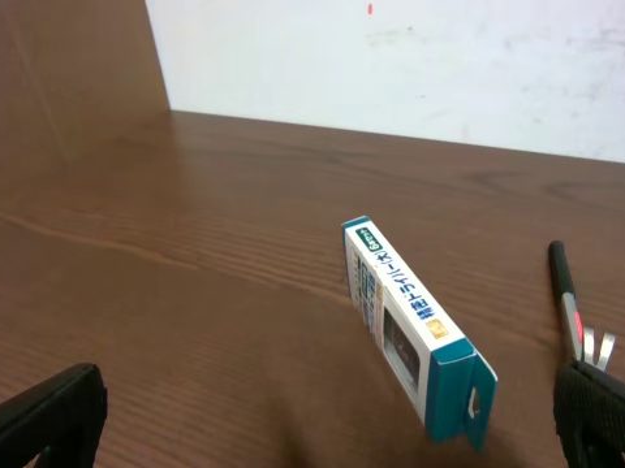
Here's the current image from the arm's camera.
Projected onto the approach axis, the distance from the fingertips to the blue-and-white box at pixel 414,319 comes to 11.3 centimeters.
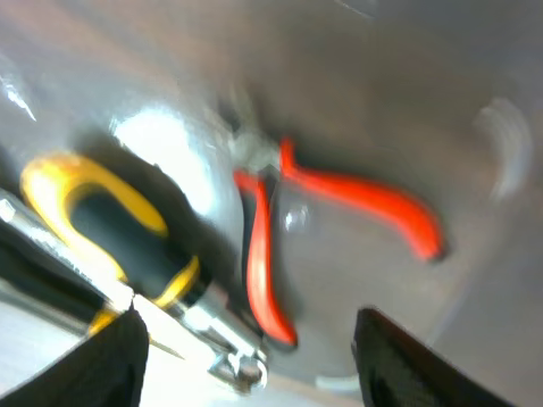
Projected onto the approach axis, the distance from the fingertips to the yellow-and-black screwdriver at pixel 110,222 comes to 4.8 centimeters.
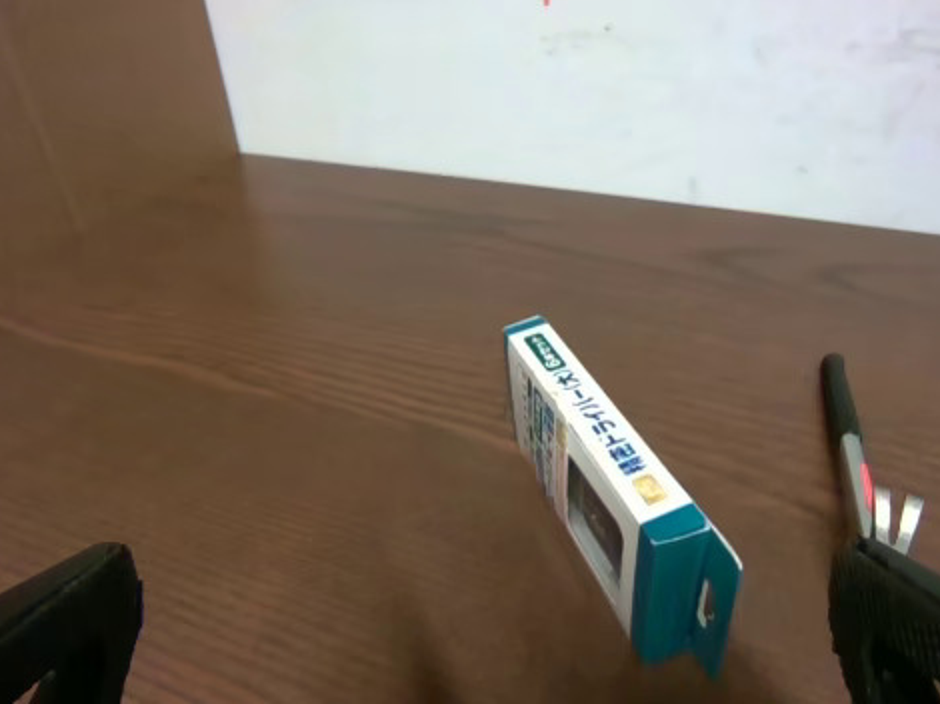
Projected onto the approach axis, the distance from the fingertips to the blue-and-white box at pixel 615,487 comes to 10.8 centimeters.
